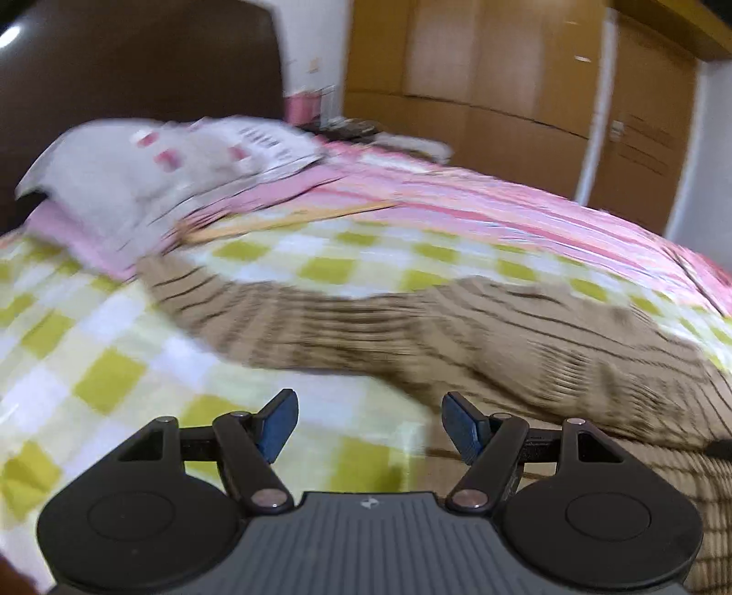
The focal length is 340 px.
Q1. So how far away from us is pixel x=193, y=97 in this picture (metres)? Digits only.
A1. 0.71

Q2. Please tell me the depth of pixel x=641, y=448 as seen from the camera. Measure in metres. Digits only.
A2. 0.18

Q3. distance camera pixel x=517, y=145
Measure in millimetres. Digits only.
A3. 1818

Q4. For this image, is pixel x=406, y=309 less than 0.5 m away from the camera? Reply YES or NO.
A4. YES.

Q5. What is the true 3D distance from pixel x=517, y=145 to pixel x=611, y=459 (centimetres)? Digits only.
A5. 226

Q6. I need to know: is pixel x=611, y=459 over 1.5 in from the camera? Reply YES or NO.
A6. YES.

